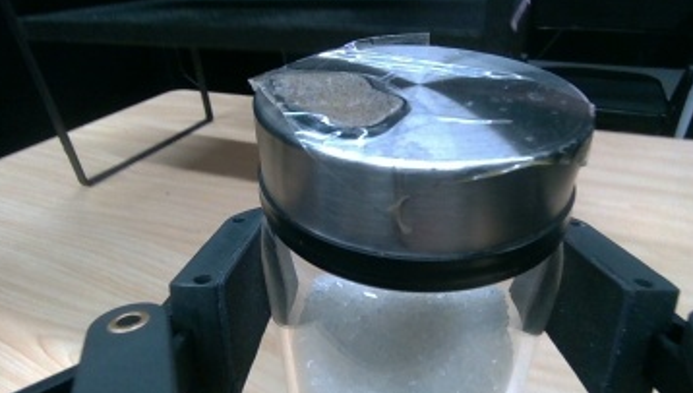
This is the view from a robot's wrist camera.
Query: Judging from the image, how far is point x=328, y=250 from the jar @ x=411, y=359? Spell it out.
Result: two centimetres
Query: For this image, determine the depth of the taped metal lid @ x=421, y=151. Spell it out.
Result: six centimetres
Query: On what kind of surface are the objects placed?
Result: A light wood-grain table
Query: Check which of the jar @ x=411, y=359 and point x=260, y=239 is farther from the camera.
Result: point x=260, y=239
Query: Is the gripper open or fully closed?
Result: Open, around a jar
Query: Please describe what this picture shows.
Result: A black gripper is positioned around a clear jar of white granular contents, which has a metal lid with clear tape and a brownish patch on top.
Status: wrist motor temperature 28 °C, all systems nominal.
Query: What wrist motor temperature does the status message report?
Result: The reported wrist motor temperature is 28 °C.
